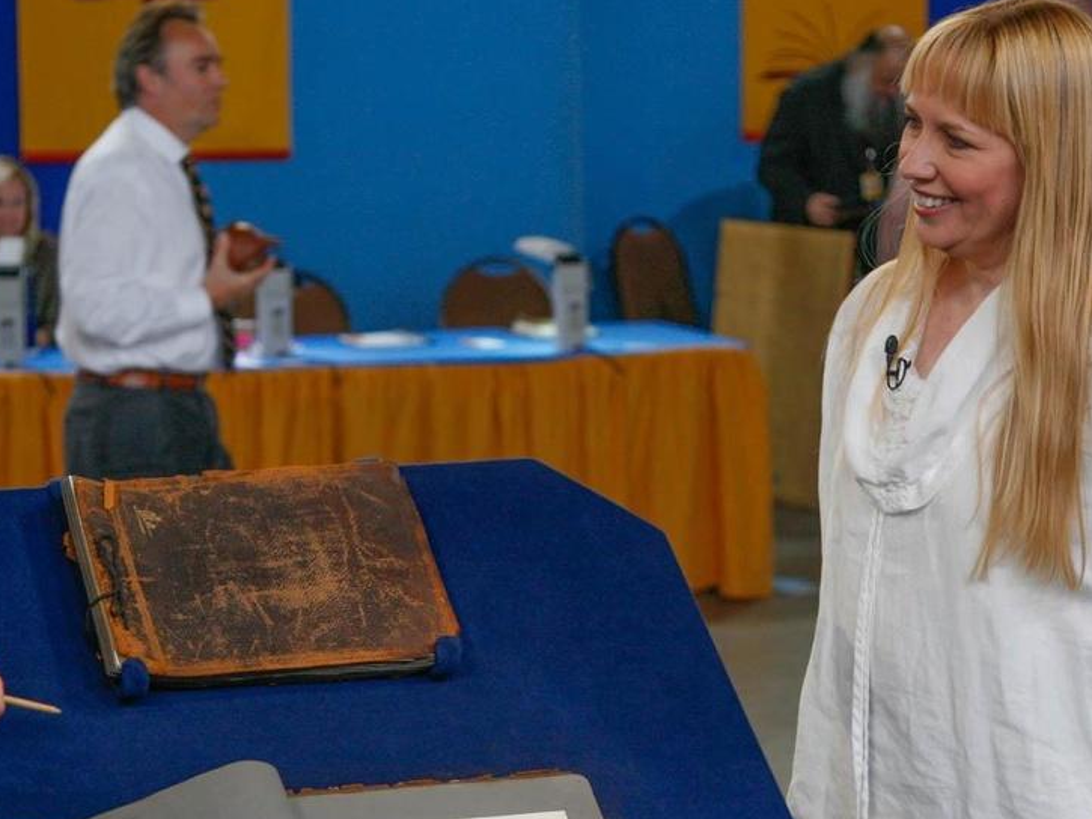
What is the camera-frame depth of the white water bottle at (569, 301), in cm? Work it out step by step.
Edge pixels: (569, 250), (569, 352)
Real size across the line of sight ≈ 26.9 cm
Apparent size = 352 − 250 = 102 px
Focal length ≈ 2120 px
Distance from the camera = focal length × real size / apparent size = 2120 × 26.9 / 102 = 559.1 cm
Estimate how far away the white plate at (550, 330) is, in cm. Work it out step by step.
Edge pixels: (509, 328), (600, 330)
Real size across the line of sight ≈ 25.4 cm
Apparent size = √((600 − 509)² + (330 − 328)²) = 91 px
Distance from the camera = focal length × real size / apparent size = 2120 × 25.4 / 91 = 591.7 cm
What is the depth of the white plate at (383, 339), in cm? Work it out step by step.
Edge pixels: (340, 339), (425, 339)
Real size across the line of sight ≈ 23.1 cm
Apparent size = 425 − 340 = 85 px
Distance from the camera = focal length × real size / apparent size = 2120 × 23.1 / 85 = 576.1 cm
